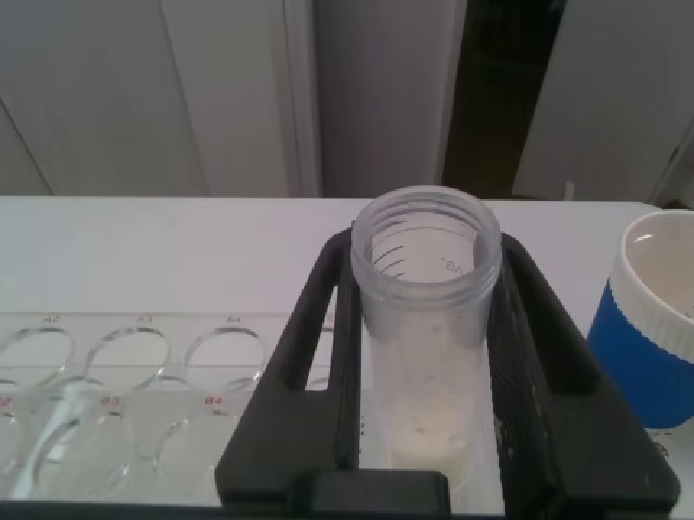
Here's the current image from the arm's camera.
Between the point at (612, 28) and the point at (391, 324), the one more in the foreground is the point at (391, 324).
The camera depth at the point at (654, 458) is 6.2 centimeters.
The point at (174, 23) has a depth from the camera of 91.7 centimeters.
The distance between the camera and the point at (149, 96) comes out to 106.8 centimeters.
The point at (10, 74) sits 104.6 centimeters from the camera.
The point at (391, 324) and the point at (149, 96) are 112.2 centimeters apart.
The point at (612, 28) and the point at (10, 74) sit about 134.0 centimeters from each other.
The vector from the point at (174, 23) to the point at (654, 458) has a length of 104.6 centimeters.
